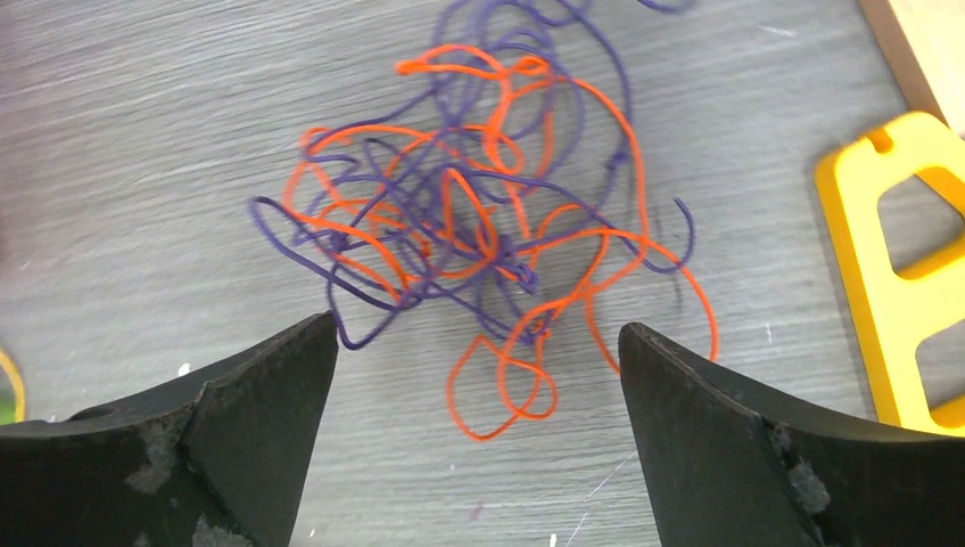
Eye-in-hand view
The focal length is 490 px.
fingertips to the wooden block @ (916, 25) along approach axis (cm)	9
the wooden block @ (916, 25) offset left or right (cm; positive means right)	15
